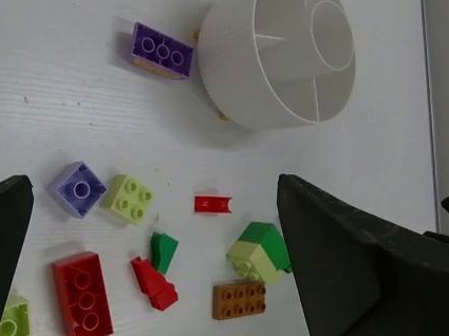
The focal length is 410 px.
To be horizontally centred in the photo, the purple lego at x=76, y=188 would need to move right.
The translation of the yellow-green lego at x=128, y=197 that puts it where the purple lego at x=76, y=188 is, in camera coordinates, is 4 cm to the left, 1 cm up and 1 cm back.
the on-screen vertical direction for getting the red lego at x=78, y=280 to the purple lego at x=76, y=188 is up
